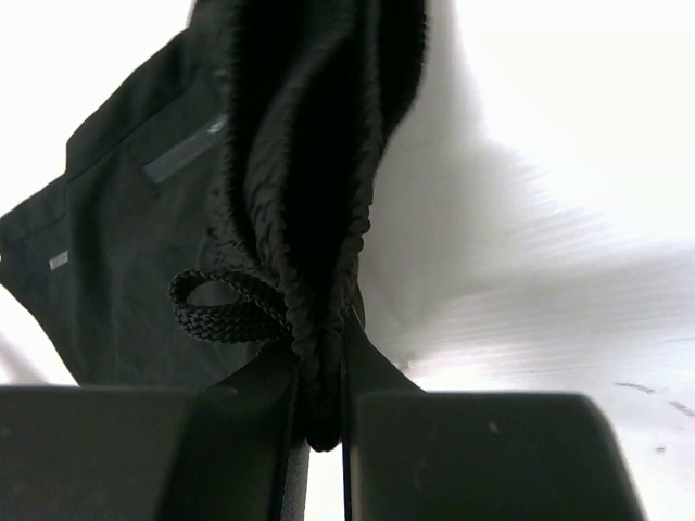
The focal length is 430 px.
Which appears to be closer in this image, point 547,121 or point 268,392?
point 268,392

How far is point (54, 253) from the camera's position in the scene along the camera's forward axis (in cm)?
36.9

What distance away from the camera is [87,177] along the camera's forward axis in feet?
1.037

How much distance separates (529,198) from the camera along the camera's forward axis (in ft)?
0.658

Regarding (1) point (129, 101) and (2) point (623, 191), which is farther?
(1) point (129, 101)

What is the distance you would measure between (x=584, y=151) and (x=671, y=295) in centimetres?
7.6

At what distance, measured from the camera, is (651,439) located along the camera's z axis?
0.698ft

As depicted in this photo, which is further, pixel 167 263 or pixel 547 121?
pixel 167 263

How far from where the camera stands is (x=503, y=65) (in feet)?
0.615

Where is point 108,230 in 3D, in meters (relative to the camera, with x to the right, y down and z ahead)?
(-0.185, -0.028, 0.326)

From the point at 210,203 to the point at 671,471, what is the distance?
29.8 cm

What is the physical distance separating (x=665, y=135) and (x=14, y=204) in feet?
1.573

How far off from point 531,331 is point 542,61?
0.129 metres

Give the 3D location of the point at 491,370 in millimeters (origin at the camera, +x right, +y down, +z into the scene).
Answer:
(80, 58, 238)

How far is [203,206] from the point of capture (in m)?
0.277

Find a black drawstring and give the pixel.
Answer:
(224,307)

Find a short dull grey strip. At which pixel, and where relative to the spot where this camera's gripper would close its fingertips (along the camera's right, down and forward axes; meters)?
(179,159), offset (-0.104, -0.088, 0.129)

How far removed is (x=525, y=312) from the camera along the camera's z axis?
219 millimetres

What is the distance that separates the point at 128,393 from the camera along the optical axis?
0.111 ft

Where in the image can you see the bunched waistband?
(316, 216)
